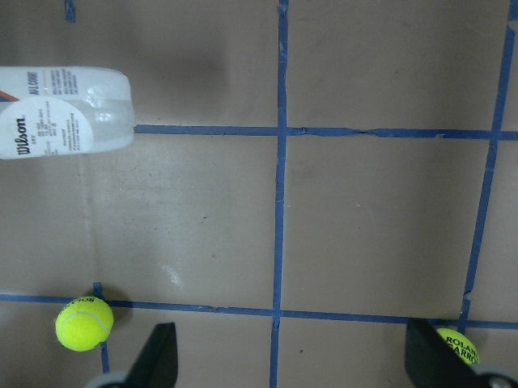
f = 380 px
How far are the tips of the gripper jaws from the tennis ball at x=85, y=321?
Close to 39.4 centimetres.
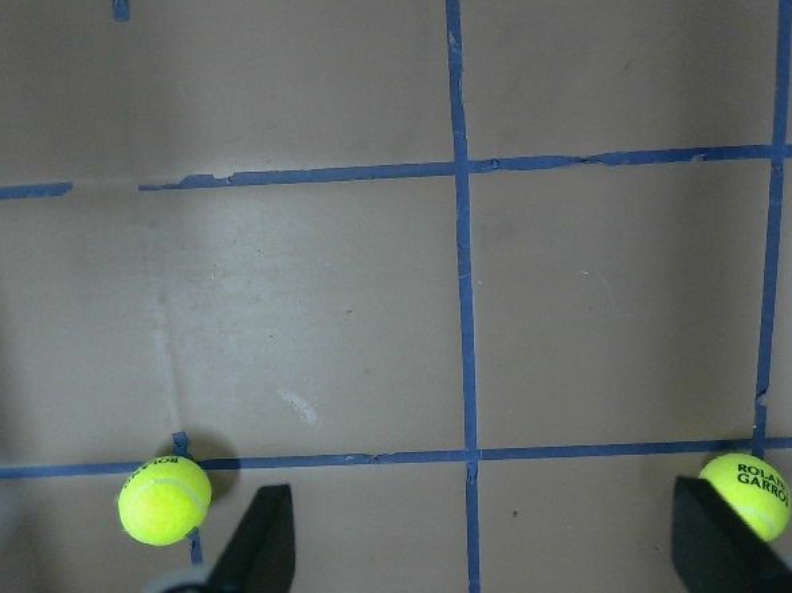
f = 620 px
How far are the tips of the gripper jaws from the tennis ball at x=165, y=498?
Close to 39.9 centimetres.
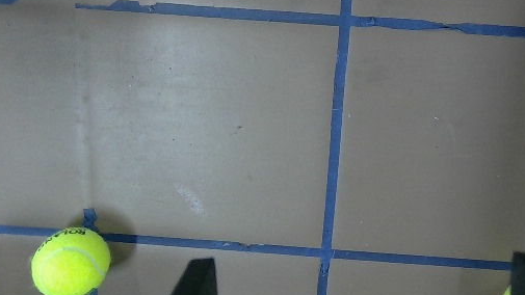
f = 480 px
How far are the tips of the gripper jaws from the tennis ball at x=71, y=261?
Close to 38.9 centimetres.
